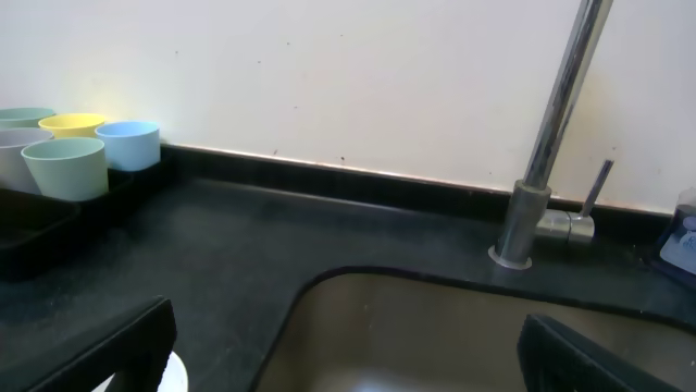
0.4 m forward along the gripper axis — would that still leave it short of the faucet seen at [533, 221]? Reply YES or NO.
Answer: NO
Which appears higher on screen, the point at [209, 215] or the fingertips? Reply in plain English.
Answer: The point at [209, 215] is higher in the photo.
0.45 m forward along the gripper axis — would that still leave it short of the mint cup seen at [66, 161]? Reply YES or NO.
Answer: NO
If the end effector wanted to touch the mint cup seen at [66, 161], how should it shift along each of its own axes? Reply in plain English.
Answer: The gripper should go 0.309 m left, 0.069 m down and 0.281 m forward.
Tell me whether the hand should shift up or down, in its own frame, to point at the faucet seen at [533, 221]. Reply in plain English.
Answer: To aim directly at the faucet seen at [533, 221], the end effector must shift, in its own frame, down.
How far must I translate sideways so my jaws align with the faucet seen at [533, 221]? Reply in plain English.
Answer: Best guess: 0.199 m right.
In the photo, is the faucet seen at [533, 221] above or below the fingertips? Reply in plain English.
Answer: The faucet seen at [533, 221] appears above the fingertips in the photo.
